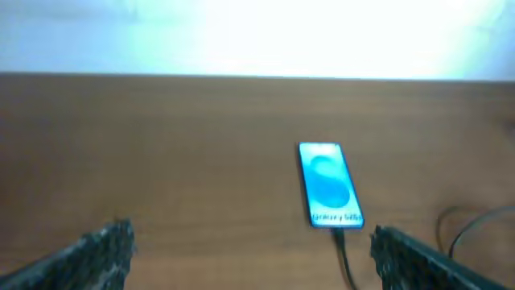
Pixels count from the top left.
<question>Would the gripper still be short of the phone after advancing 40 cm in the direction it points? Return a boolean.</question>
<answer>False</answer>
<question>Is the phone further left than the gripper is? Return a boolean.</question>
<answer>False</answer>
